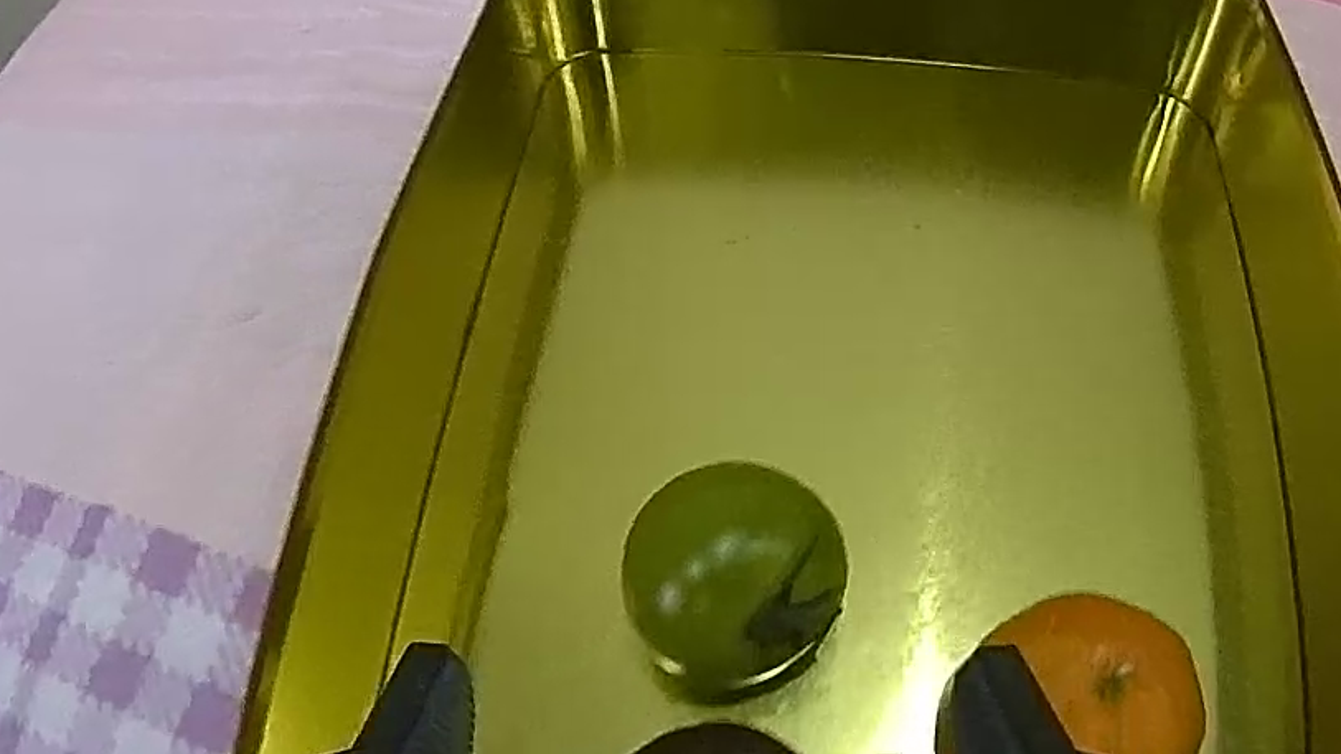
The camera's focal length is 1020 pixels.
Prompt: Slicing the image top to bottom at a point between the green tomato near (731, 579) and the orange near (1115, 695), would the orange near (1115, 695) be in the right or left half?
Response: Right

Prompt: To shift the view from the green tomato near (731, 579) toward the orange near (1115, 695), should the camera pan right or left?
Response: Right

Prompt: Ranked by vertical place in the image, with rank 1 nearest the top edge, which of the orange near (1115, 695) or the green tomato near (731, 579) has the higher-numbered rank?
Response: The orange

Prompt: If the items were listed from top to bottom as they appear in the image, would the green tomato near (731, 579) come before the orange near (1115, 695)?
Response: Yes

